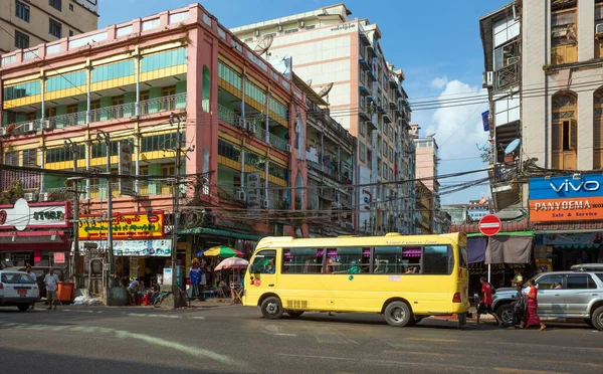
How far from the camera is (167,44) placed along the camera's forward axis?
34125 millimetres

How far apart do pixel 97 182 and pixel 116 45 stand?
29.1 ft

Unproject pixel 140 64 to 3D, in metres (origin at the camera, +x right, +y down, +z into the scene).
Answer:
(-10.11, -7.65, 34.97)

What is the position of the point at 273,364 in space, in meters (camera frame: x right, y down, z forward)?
(-0.45, 2.87, 9.04)

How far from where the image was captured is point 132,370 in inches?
334

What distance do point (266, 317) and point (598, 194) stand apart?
14.2 meters

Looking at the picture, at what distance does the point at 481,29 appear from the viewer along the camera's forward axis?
31.3 m

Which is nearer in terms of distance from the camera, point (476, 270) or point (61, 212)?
point (476, 270)

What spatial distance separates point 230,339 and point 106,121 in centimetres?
2757

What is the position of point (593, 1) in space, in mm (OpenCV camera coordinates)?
(12946, -8222, 24750)

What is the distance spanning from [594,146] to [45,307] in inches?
986

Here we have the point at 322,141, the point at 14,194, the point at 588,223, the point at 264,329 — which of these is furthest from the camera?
the point at 322,141

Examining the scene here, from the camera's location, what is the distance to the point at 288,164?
45250 millimetres

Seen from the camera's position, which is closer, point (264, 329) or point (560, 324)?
point (264, 329)

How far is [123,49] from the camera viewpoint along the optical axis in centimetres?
3559

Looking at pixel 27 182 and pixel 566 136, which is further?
pixel 27 182

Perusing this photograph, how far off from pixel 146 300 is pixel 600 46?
77.9ft

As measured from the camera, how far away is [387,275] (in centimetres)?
1655

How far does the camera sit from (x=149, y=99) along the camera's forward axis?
3616 cm

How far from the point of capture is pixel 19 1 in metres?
51.2

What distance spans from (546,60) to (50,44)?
3194 cm

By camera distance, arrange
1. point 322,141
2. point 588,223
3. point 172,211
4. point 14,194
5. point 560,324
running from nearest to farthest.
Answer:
point 560,324 < point 588,223 < point 172,211 < point 14,194 < point 322,141

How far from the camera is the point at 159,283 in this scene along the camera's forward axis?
97.2 ft
